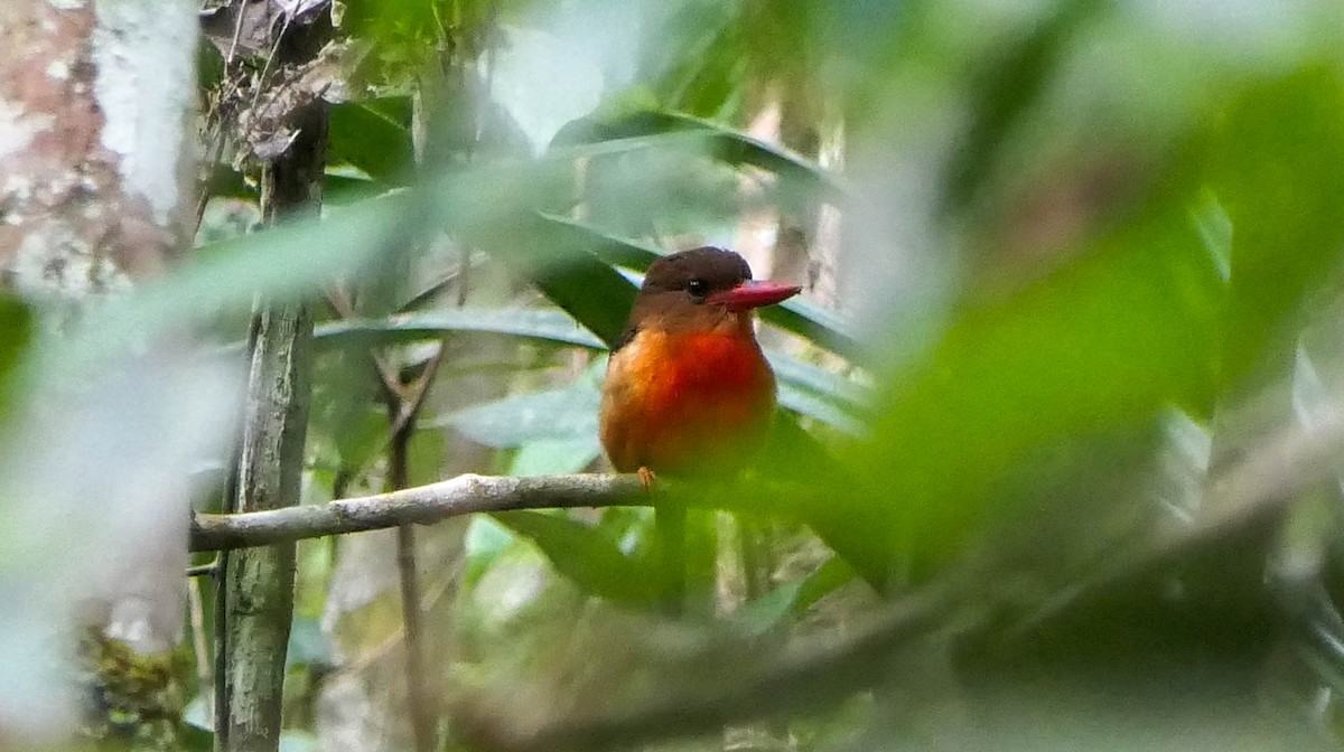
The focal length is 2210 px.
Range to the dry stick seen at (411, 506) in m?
0.739
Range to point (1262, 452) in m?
0.383
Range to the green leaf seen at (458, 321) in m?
0.848
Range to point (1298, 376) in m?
0.385
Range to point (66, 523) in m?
0.407
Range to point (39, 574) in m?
0.403
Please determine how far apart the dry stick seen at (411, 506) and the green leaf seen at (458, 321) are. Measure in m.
0.127
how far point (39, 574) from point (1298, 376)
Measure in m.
0.228
